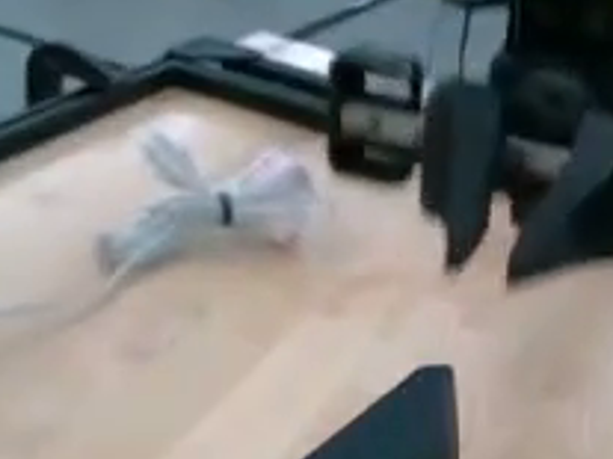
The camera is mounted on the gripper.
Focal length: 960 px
Query: Range to the spot at pixel (294, 99), in mm? Leave out the unit.
Result: 800
Query: Depth-wise, the spot at pixel (54, 389) or the spot at pixel (63, 291): which comes first?
Result: spot at pixel (54, 389)
Query: In this picture, how far from the camera is the spot at pixel (306, 31), in mm? Leave out the unit.
Result: 3654
Query: Camera distance of the spot at pixel (93, 63), in mm? Leave out the unit.
Result: 781
Query: Is the distance from the camera to the spot at pixel (386, 421) greater than the distance to the spot at pixel (244, 282)? Reply YES or NO.
Result: NO
